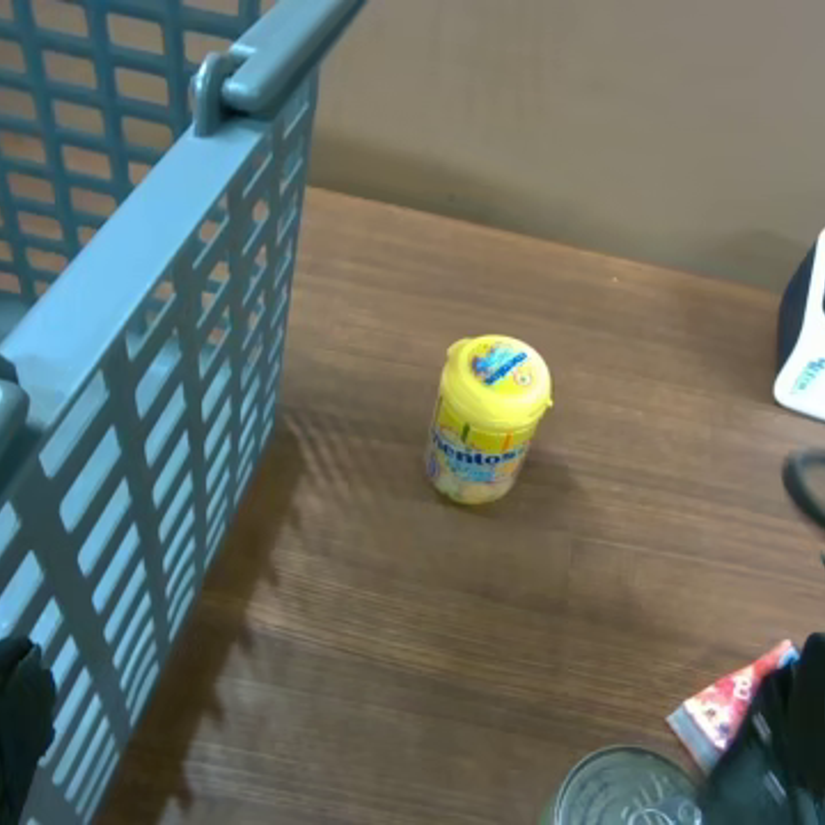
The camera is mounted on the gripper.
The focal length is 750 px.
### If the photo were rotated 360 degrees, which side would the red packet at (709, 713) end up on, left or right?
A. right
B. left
A.

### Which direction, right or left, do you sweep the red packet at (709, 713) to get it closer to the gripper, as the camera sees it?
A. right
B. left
B.

